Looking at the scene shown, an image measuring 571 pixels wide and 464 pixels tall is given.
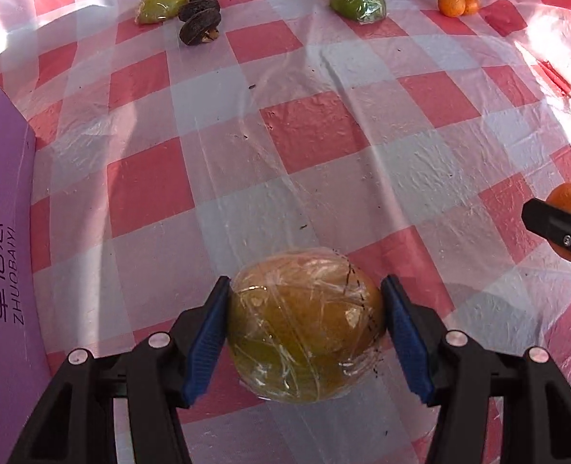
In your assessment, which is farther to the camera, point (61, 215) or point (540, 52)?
point (540, 52)

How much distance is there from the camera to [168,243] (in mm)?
158

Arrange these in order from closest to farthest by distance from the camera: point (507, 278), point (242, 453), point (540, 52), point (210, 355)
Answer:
point (210, 355)
point (242, 453)
point (507, 278)
point (540, 52)

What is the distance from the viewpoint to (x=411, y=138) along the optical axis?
180mm

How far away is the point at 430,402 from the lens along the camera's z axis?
0.062m

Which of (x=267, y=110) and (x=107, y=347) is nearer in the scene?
(x=107, y=347)

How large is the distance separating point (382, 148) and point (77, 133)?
23.3cm

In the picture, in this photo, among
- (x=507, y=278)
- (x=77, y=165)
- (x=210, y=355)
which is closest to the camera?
(x=210, y=355)

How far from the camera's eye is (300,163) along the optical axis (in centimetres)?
17.3

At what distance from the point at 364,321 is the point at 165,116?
7.26 inches

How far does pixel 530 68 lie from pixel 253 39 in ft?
1.063

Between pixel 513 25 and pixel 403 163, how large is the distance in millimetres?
314

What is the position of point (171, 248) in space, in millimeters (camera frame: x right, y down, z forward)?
(-63, 10, 157)

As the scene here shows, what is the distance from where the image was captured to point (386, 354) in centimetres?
13.7

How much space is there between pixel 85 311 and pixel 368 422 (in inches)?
6.62

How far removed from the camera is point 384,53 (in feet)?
0.697

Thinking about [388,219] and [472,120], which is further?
[472,120]

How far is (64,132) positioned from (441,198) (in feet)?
0.957

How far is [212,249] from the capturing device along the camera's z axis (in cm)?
15.7

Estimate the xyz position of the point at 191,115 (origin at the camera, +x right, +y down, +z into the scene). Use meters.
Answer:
(-0.067, -0.080, 0.188)

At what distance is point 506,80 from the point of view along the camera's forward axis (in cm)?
21.1

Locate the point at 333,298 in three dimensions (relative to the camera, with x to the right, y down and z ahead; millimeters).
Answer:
(15, 22, 94)

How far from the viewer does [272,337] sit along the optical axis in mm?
89
